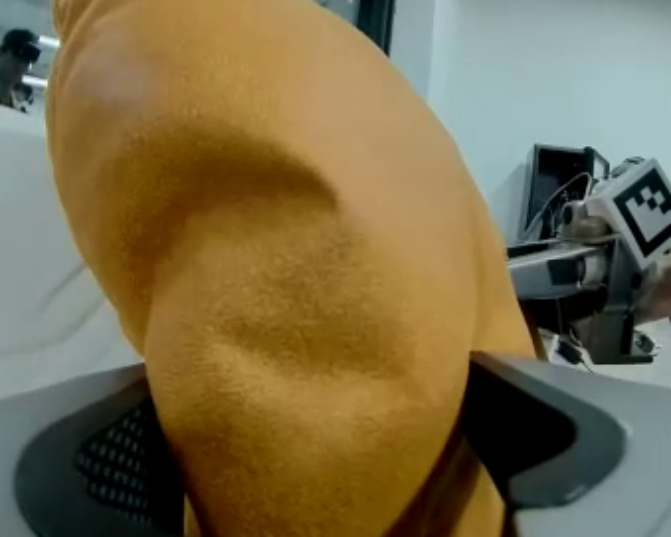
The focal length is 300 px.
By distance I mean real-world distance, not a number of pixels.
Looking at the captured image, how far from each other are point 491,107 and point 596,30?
1.184m

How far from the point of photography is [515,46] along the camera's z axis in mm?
1797

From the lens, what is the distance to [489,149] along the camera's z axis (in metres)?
2.083

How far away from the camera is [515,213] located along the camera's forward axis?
2.091m

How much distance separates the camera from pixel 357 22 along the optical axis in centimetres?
135.8

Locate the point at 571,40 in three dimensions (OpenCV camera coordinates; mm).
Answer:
(1923, -1765, 1577)

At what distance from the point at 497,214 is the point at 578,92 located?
1.215 meters

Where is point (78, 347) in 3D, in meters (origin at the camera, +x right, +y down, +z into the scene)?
(-0.579, 0.200, 0.564)

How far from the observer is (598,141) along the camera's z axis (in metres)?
1.692

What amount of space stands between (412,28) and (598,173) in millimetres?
1513

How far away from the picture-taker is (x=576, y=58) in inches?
62.97

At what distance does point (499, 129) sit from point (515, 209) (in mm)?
651

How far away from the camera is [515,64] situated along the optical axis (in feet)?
6.028

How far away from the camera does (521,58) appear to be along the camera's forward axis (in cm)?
180.5

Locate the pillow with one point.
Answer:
(250, 270)
